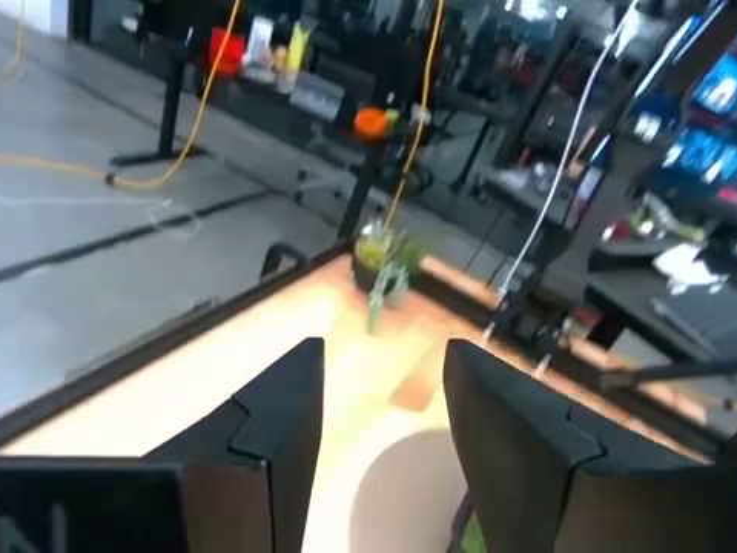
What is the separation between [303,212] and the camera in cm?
340.7

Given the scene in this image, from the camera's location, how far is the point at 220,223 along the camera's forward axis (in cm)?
285.4

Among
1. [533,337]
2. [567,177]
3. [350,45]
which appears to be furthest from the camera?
[350,45]

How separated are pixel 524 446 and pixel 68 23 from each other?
5.952 meters

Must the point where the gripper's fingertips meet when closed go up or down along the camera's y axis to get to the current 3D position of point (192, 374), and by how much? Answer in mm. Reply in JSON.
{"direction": "down", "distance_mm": 98}

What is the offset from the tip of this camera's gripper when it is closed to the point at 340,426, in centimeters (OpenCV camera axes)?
(-4.0, 16.4, 50.0)

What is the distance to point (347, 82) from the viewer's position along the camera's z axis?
7.651 feet

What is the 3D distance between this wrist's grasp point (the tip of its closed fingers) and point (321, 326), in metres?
0.670

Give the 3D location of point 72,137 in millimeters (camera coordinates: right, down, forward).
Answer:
(-1917, -900, 3098)

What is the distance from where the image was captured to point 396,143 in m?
2.601

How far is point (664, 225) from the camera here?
1.460 m

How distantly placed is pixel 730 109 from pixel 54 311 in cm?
214.1

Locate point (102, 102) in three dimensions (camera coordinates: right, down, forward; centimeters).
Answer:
(-211.3, -138.1, 380.6)

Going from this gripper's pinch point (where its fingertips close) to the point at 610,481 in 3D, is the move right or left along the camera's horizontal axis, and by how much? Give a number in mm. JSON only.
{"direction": "right", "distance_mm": 22}

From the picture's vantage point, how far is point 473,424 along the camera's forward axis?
8.8cm

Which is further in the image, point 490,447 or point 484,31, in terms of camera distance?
point 484,31

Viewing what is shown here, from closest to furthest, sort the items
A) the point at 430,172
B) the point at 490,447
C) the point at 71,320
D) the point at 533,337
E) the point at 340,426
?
the point at 490,447, the point at 340,426, the point at 533,337, the point at 71,320, the point at 430,172

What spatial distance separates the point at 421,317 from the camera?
904mm

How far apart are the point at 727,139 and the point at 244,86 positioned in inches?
77.79

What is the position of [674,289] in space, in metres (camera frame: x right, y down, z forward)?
(0.714, 0.031, 1.198)

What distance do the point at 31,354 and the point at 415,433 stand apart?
60.47 inches

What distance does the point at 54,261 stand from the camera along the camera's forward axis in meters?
2.044

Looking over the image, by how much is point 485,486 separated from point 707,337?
1.171 metres

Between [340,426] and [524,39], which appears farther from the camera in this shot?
[524,39]

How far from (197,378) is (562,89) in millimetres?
1297

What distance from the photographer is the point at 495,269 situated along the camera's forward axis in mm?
3641
